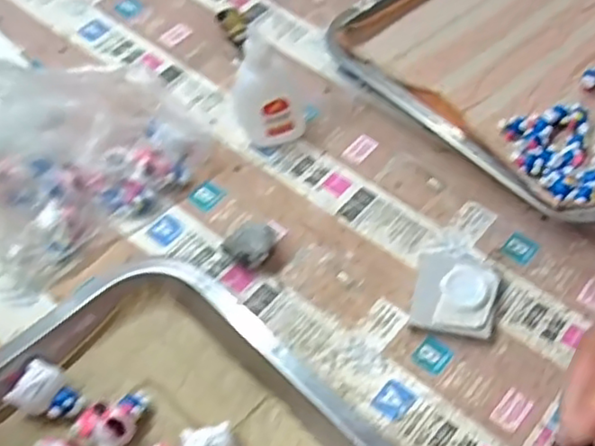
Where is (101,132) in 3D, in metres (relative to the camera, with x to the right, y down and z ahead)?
(-0.123, -0.056, 0.444)

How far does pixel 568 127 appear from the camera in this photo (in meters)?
0.439

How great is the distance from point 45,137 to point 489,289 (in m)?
0.295

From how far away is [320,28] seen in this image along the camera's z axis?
529 mm

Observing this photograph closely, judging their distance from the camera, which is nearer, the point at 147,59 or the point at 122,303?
the point at 122,303

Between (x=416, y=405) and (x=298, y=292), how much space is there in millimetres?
105

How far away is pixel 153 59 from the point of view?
1.740 feet

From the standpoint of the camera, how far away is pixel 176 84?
0.515 m

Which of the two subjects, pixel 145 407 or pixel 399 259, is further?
pixel 399 259

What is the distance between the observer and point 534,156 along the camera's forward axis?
0.419 meters

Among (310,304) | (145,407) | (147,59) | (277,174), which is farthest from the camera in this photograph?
(147,59)

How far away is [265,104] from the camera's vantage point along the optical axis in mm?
443

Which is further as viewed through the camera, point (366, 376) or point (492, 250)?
point (492, 250)

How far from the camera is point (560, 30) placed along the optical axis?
497mm

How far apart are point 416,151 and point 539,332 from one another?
0.524 ft

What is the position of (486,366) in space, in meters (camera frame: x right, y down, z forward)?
(0.111, 0.084, 0.354)

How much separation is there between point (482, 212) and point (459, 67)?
0.476ft

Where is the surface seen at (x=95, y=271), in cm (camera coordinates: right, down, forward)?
(-12.3, 3.3, 42.3)

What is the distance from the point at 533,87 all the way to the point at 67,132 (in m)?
0.329

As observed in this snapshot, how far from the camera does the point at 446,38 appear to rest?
0.522 m

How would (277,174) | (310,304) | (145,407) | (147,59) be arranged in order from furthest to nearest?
(147,59), (277,174), (310,304), (145,407)

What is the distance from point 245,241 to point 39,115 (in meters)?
0.145

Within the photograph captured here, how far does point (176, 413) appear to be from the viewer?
14.21 inches
